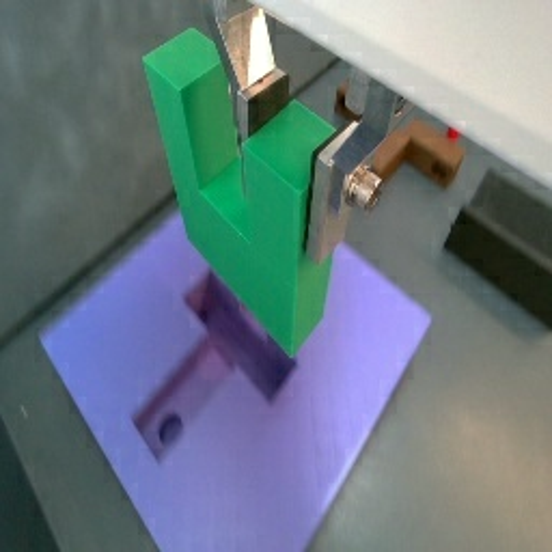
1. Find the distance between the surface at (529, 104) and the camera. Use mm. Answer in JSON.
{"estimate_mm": 55}
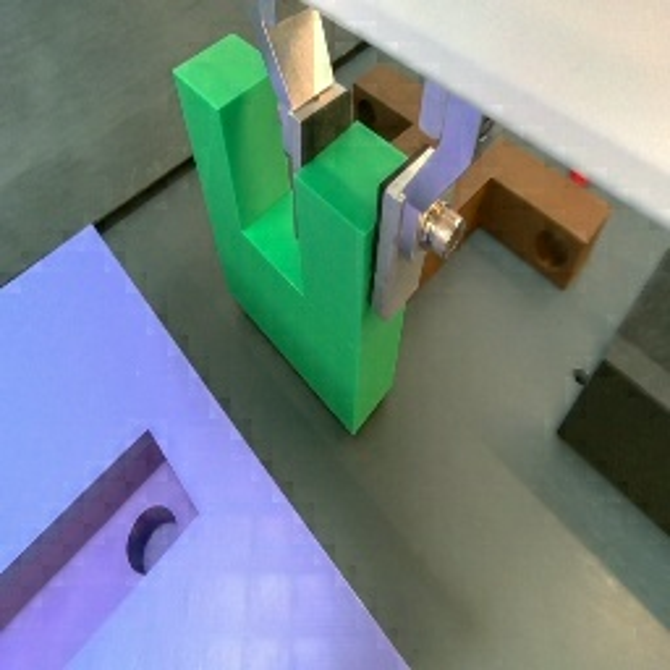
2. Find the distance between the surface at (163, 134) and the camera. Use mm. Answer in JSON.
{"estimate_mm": 295}
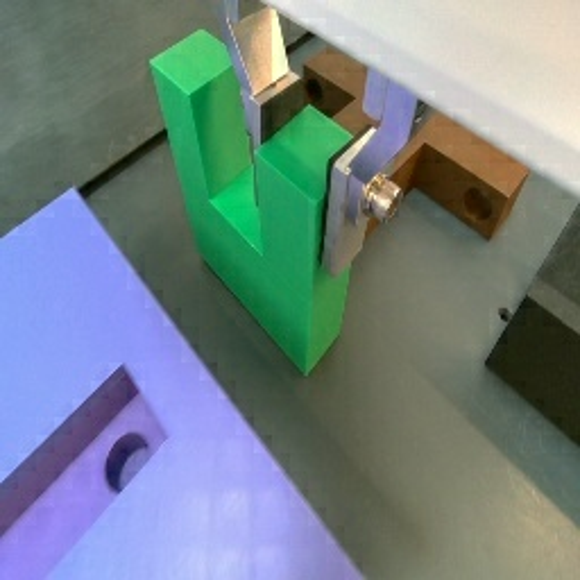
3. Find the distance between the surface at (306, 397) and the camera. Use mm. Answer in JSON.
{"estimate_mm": 192}
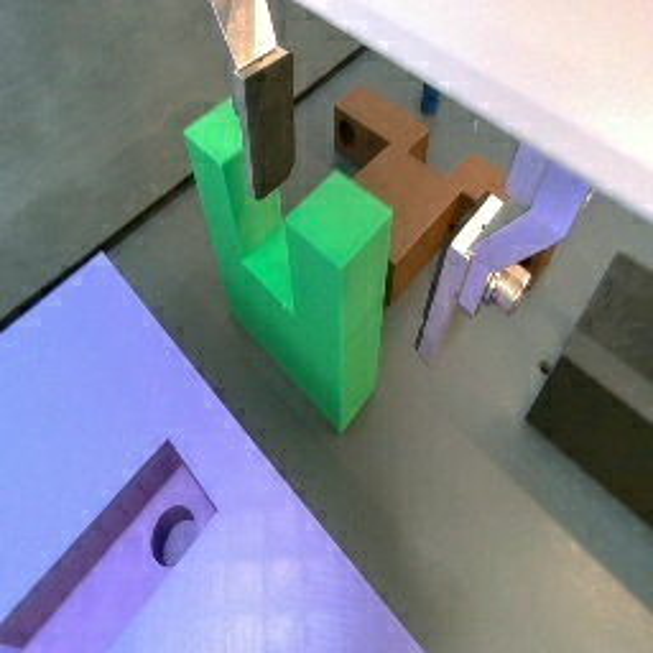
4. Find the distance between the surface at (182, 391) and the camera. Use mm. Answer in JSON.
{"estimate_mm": 175}
